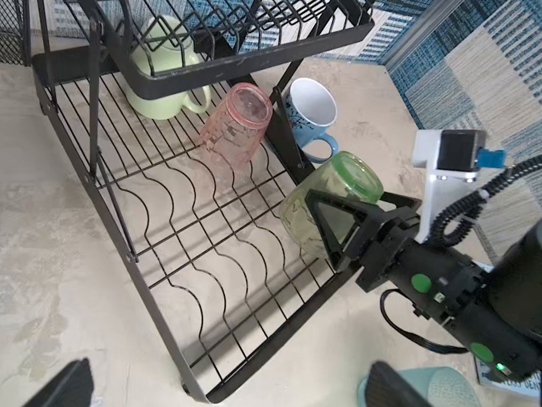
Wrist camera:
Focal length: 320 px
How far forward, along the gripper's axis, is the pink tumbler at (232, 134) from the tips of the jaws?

about 13.3 in

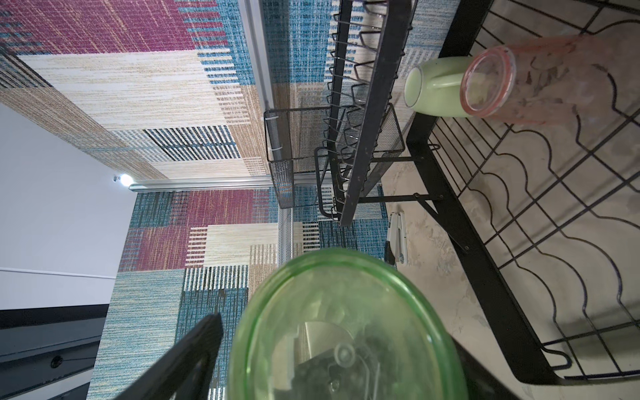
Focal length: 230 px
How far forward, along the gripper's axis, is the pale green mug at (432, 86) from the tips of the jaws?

about 11.6 in

